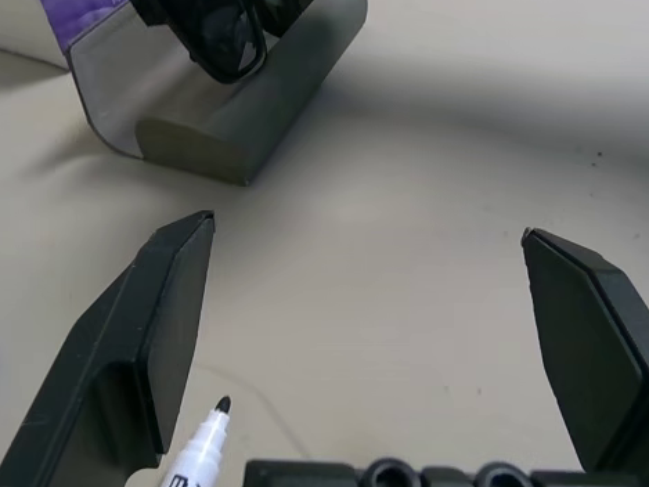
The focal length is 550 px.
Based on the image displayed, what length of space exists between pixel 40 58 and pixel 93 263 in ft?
0.56

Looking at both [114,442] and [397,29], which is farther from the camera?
[397,29]

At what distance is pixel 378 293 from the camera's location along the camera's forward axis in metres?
0.23

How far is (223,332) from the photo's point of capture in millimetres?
221

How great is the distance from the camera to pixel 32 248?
25.4 centimetres

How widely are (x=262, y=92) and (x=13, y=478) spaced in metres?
0.22

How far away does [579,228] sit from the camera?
0.774 feet

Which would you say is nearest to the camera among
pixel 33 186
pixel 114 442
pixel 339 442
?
pixel 114 442

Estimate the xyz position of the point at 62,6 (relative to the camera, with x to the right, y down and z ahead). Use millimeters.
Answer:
(-148, -134, 298)

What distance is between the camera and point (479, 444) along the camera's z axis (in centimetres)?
18.8

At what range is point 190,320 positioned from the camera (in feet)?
0.35

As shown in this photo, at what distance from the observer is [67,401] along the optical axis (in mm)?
71

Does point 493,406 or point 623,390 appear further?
point 493,406

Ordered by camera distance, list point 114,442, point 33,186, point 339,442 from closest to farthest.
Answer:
point 114,442 < point 339,442 < point 33,186

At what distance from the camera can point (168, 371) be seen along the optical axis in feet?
0.30

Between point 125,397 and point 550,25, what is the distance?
338mm

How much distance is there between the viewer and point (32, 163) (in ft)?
0.95

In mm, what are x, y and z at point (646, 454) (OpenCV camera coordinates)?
(49, 32, 84)

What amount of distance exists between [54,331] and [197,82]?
0.464 feet

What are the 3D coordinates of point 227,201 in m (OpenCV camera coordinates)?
(-0.047, -0.020, 0.262)

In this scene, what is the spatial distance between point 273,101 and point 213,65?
0.03 meters

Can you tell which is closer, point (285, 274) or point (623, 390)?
point (623, 390)

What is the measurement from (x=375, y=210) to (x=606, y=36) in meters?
0.19
